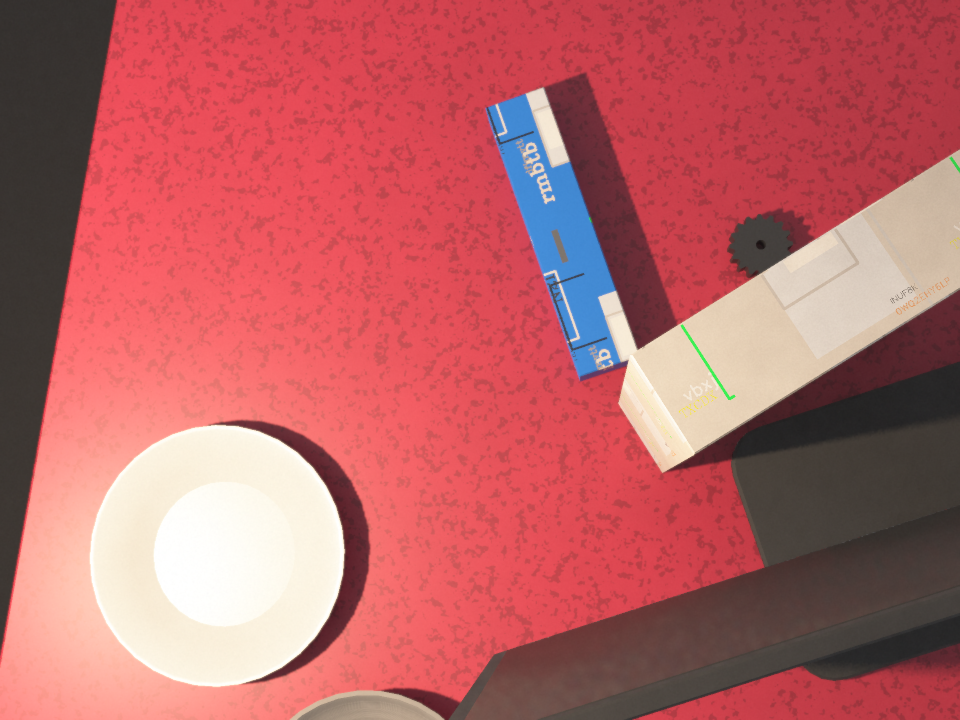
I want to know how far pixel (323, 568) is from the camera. Approx. 90.2 centimeters.
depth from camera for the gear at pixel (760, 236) Approx. 90.3 centimeters.
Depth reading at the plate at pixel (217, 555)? Approx. 92.1 centimeters.
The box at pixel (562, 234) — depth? Approx. 89.4 centimeters.
